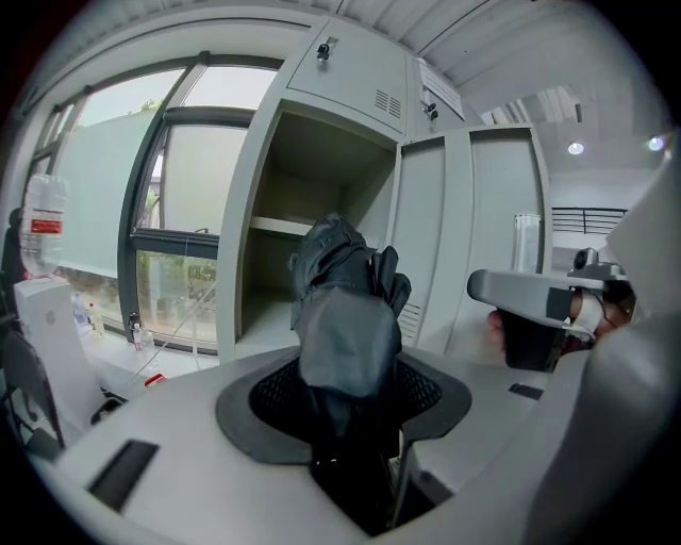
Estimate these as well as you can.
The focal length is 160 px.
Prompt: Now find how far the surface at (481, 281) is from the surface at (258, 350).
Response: Roughly 315 mm.

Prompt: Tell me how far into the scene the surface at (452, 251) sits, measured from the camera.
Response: Estimated at 210 mm.

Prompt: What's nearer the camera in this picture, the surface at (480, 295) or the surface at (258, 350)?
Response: The surface at (480, 295), I think.

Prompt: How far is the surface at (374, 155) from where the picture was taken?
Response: It's about 340 mm away.

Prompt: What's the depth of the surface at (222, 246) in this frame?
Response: 199 mm or so.

